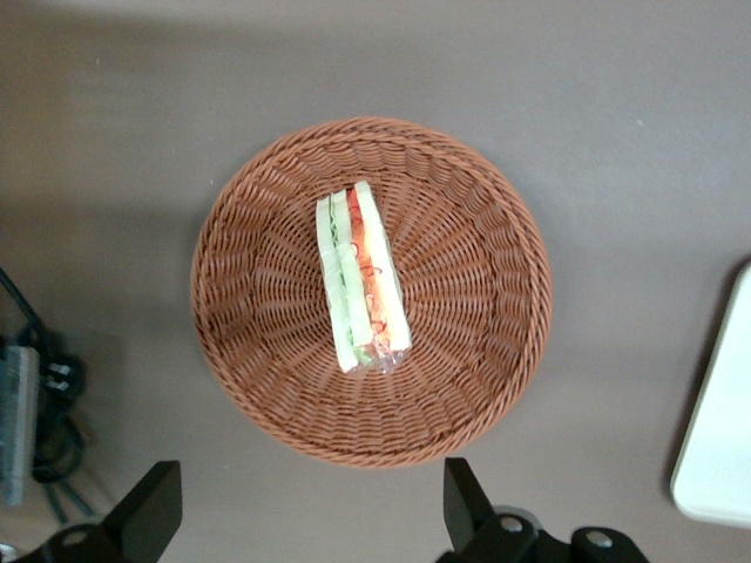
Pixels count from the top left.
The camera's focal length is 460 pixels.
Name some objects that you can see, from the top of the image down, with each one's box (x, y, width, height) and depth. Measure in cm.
brown wicker basket: [191, 117, 361, 350]; 39.4 cm
wrapped sandwich: [316, 181, 95, 192]; 30.4 cm
white plastic tray: [671, 264, 80, 264]; 43.8 cm

